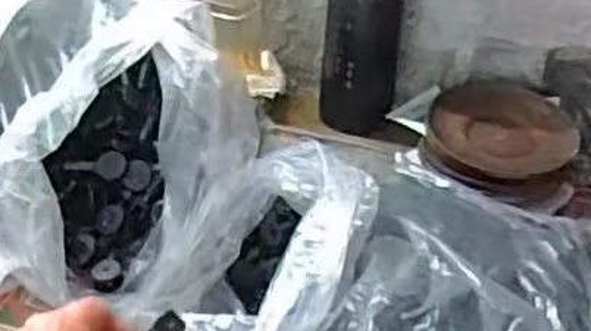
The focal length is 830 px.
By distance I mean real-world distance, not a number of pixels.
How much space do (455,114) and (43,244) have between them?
367 millimetres

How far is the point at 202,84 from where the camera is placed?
0.512 m

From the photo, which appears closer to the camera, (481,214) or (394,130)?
(481,214)

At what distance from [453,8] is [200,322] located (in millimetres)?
393

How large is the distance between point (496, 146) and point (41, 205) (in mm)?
362

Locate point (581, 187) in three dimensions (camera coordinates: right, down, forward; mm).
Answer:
(235, 18, 690)

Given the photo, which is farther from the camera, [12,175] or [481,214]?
[481,214]

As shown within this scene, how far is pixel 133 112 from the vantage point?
0.566 metres

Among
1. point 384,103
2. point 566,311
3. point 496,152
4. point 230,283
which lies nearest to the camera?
point 566,311

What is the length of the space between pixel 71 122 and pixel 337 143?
0.267m

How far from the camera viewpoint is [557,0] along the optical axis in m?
0.717

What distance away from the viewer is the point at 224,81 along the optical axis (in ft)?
1.680

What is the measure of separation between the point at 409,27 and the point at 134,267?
360mm

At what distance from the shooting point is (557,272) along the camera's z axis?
19.67 inches

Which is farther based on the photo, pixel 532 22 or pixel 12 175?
pixel 532 22

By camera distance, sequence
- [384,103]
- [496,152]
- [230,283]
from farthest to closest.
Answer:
[384,103]
[496,152]
[230,283]

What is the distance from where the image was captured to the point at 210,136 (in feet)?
1.703

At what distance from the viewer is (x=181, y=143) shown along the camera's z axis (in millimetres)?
522

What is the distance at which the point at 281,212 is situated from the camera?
1.912 feet

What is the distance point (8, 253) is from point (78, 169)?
0.088 m

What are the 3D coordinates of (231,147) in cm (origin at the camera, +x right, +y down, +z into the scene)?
(-4.0, -1.1, 52.2)

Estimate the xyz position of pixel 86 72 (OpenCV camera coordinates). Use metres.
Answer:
(-0.125, -0.055, 0.491)

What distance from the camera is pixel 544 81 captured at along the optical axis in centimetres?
73.7
